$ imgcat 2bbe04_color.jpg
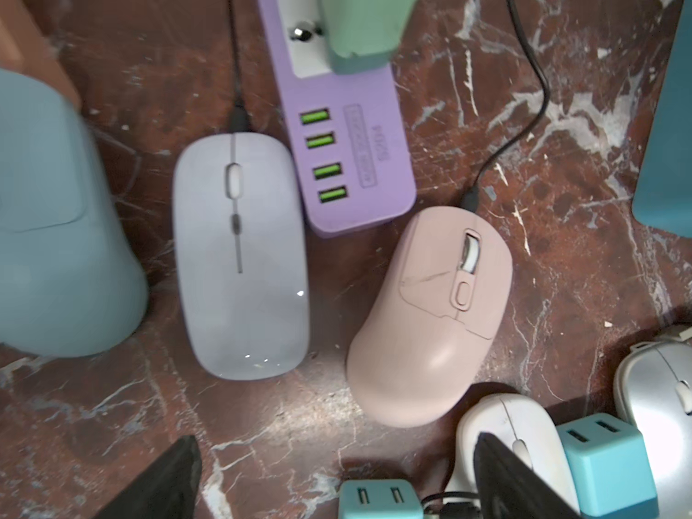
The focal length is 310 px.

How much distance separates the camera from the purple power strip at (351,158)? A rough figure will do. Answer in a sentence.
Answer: The purple power strip at (351,158) lies at roughly 0.13m from the camera.
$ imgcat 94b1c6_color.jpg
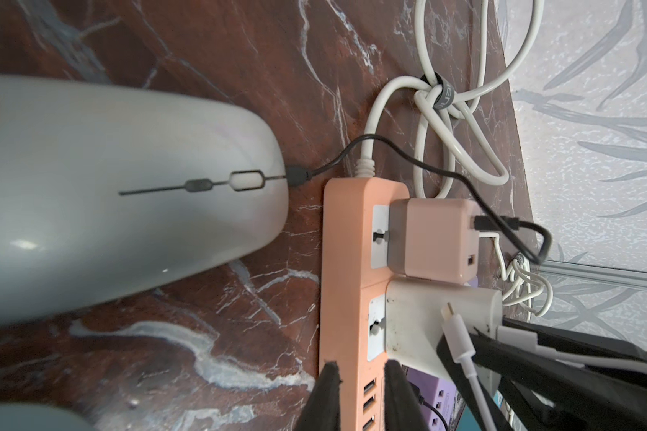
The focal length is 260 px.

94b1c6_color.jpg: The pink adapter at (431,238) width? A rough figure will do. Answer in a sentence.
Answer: A grasp on the pink adapter at (431,238) requires a jaw opening of about 0.05m.
